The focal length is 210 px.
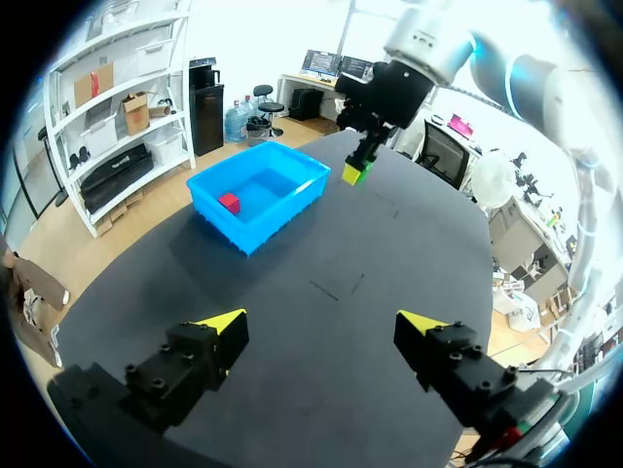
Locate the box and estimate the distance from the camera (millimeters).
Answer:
[283, 219], 348 millimeters

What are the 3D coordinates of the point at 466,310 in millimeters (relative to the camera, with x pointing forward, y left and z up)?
(326, -301, -148)

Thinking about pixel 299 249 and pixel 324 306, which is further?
pixel 299 249

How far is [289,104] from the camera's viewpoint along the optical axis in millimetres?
2491

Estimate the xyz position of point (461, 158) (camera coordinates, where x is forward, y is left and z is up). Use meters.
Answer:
(0.997, -0.889, 0.505)

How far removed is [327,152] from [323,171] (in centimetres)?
23.7

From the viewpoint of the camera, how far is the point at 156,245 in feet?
0.905

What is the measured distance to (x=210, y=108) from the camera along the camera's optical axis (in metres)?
1.397

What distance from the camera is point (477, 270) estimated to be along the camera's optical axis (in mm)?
409

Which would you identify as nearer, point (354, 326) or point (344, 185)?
point (354, 326)

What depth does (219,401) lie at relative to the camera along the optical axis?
0.538 feet

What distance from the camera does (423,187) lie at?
1.967 ft

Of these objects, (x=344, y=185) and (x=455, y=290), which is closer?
(x=455, y=290)

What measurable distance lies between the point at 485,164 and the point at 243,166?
1383mm

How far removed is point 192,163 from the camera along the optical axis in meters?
1.484

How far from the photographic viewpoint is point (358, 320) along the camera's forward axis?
280 mm

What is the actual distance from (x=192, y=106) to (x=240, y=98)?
0.700m

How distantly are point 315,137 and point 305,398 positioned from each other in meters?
2.544
